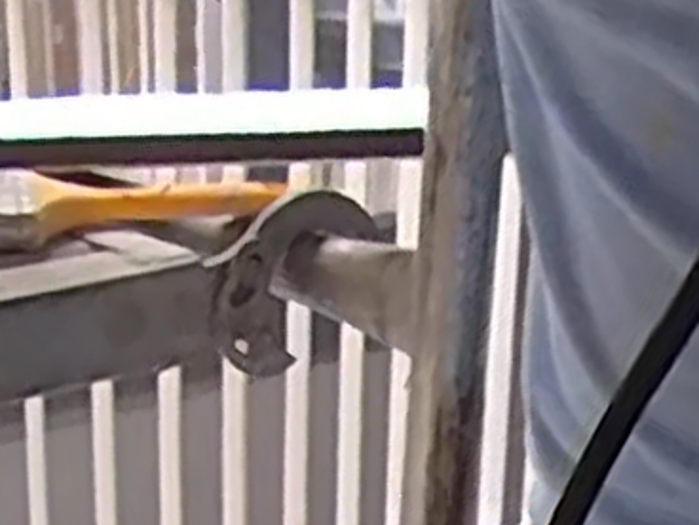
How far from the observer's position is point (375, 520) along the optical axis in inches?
79.60

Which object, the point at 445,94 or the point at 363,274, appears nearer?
the point at 445,94

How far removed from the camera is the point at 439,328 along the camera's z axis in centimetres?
55.7

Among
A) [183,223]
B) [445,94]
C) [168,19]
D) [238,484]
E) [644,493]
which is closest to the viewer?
[644,493]

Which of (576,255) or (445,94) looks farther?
(445,94)

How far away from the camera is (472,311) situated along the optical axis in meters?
0.554

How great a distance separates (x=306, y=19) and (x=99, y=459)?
62.1 centimetres

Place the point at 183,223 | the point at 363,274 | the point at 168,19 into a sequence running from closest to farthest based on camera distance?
the point at 363,274
the point at 183,223
the point at 168,19

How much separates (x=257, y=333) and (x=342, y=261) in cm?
5.0

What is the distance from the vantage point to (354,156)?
721 millimetres

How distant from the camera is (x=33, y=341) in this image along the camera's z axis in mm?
529

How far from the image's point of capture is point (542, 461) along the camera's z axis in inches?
13.85

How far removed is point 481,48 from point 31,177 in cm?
22.6

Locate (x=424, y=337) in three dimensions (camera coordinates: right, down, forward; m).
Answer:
(0.030, 0.030, 0.562)

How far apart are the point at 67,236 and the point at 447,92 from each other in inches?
7.26

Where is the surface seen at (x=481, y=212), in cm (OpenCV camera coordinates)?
(5.0, -1.9, 54.4)

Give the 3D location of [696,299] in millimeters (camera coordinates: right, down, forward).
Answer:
(56, 6, 234)

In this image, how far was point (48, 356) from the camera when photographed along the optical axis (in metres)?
0.533

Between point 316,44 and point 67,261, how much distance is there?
126.8 centimetres

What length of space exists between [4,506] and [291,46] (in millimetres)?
685

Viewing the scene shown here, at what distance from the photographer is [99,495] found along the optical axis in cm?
171.3

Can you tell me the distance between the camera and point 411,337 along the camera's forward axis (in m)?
0.570

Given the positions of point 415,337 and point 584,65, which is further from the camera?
point 415,337
